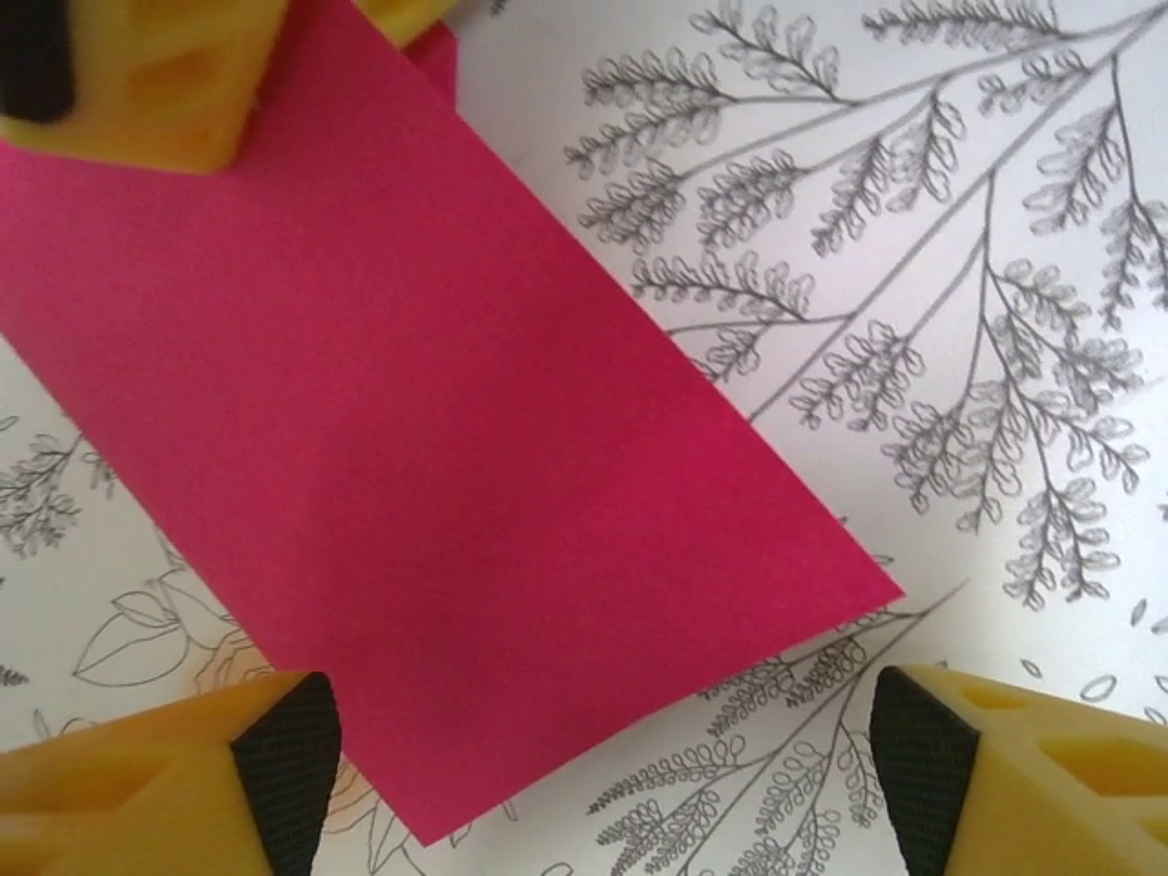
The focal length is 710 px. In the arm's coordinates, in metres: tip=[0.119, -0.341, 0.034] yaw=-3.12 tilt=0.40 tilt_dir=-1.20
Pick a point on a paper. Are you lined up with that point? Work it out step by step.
Paper: pixel (521, 530)
Going straight down, the gripper lands at: (618, 653)
Offset right in the image ≈ -0.014 m
Offset up in the image ≈ 0.020 m
Image right, in the arm's axes = (cos(yaw), sin(yaw)) = (cos(-3.12), sin(-3.12)) = (-1.000, -0.022)
Image up, in the arm's axes = (-sin(yaw), cos(yaw)) = (0.022, -1.000)
Move = offset right × image right + offset up × image up = -0.014 × (-1.000, -0.022) + 0.020 × (0.022, -1.000) = (0.014, -0.020) m
Target = tip + move = (0.119, -0.341) + (0.014, -0.020) = (0.133, -0.361) m
Distance to move = √(0.014² + (-0.020)²) = 0.024 m
Lined up (within 0.02 m)? 0.024 ≥ 0.02, so no
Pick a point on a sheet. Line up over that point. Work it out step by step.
Sheet: pixel (1004, 62)
Going straight down, the gripper lands at: (618, 653)
Offset right in the image ≈ 0.055 m
Offset up in the image ≈ 0.085 m
Image right, in the arm's axes = (cos(yaw), sin(yaw)) = (cos(-3.12), sin(-3.12)) = (-1.000, -0.022)
Image up, in the arm's axes = (-sin(yaw), cos(yaw)) = (0.022, -1.000)
Move = offset right × image right + offset up × image up = 0.055 × (-1.000, -0.022) + 0.085 × (0.022, -1.000) = (-0.053, -0.086) m
Target = tip + move = (0.119, -0.341) + (-0.053, -0.086) = (0.066, -0.427) m
Distance to move = √((-0.053)² + (-0.086)²) = 0.101 m
Lined up before the move (within 0.02 m)? 0.101 ≥ 0.02, so no
